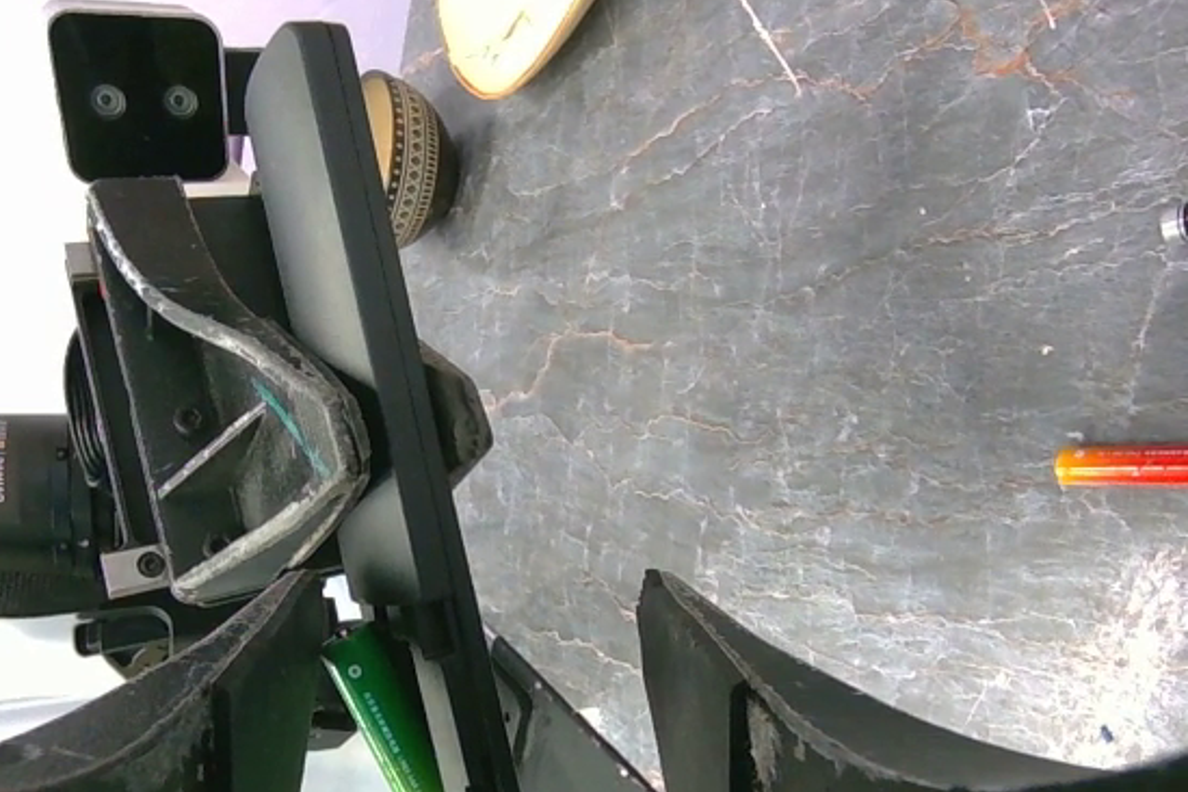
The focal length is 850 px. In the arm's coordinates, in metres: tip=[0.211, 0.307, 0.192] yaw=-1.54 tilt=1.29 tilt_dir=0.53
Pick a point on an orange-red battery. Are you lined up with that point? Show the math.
Orange-red battery: pixel (1156, 464)
Going straight down, the gripper lands at: (478, 589)
Offset right in the image ≈ 0.039 m
Offset up in the image ≈ 0.029 m
Image right, in the arm's axes = (cos(yaw), sin(yaw)) = (cos(-1.54), sin(-1.54)) = (0.031, -1.000)
Image up, in the arm's axes = (-sin(yaw), cos(yaw)) = (1.000, 0.031)
Move = offset right × image right + offset up × image up = 0.039 × (0.031, -1.000) + 0.029 × (1.000, 0.031) = (0.030, -0.038) m
Target = tip + move = (0.211, 0.307) + (0.030, -0.038) = (0.241, 0.269) m
Distance to move = √(0.030² + (-0.038)²) = 0.048 m
Lined up (within 0.02 m)? 0.048 ≥ 0.02, so no
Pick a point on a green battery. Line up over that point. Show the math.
Green battery: pixel (358, 663)
Going straight down, the gripper lands at: (478, 589)
Offset right in the image ≈ -0.008 m
Offset up in the image ≈ -0.013 m
Image right, in the arm's axes = (cos(yaw), sin(yaw)) = (cos(-1.54), sin(-1.54)) = (0.031, -1.000)
Image up, in the arm's axes = (-sin(yaw), cos(yaw)) = (1.000, 0.031)
Move = offset right × image right + offset up × image up = -0.008 × (0.031, -1.000) + (-0.013) × (1.000, 0.031) = (-0.013, 0.008) m
Target = tip + move = (0.211, 0.307) + (-0.013, 0.008) = (0.198, 0.315) m
Distance to move = √((-0.013)² + 0.008²) = 0.015 m
Lined up already (within 0.02 m)? 0.015 < 0.02, so yes
